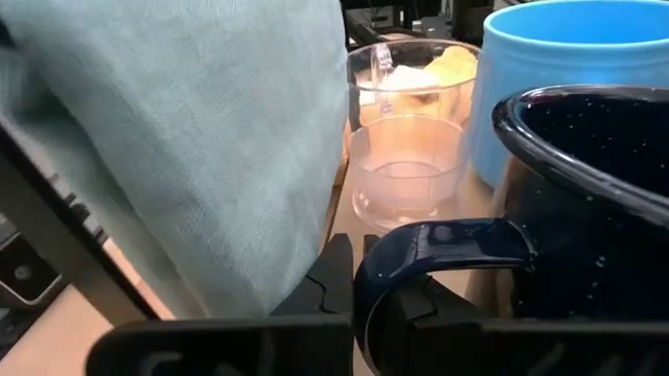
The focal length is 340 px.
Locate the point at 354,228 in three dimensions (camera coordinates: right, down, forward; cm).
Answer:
(1.3, 2.2, 19.7)

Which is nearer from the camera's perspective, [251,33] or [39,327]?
[251,33]

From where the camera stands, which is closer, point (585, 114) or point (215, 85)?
point (215, 85)

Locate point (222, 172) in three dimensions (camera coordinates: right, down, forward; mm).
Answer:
(-20, -3, 60)

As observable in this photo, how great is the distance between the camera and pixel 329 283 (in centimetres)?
7.1

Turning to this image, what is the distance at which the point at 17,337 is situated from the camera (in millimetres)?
214

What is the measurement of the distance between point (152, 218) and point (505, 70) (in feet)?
0.511

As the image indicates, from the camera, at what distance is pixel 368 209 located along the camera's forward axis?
0.649ft

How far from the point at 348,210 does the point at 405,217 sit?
0.114ft

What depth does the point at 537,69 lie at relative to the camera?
5.53 inches

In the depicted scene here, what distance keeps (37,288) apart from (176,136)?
26.3 cm

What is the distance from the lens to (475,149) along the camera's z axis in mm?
191

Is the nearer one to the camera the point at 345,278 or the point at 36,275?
the point at 345,278

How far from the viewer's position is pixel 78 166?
0.158 feet

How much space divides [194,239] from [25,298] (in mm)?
253

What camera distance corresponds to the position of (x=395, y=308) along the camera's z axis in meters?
0.069

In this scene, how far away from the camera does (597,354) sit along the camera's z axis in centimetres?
3.6

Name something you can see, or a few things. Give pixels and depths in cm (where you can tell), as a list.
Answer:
- soft pale teal cloth [199,146]: 5.6 cm
- clear plastic cup [406,166]
- glossy speckled navy mug [585,198]: 6.2 cm
- bright blue mug [566,63]: 13.5 cm
